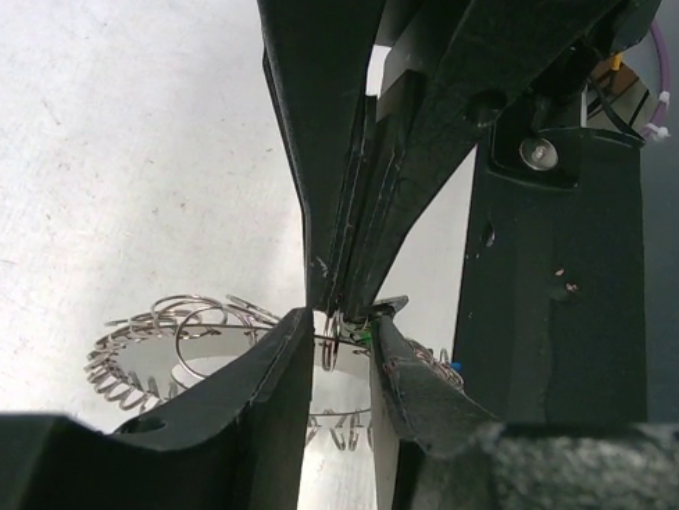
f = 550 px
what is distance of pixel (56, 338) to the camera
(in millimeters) About 321 millimeters.
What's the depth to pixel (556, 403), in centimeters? About 34.0 centimeters.
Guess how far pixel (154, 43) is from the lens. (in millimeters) About 413 millimeters.
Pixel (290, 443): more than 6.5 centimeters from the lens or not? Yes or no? Yes.
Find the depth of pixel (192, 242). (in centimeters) About 35.4 centimeters.
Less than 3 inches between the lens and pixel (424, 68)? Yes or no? No.
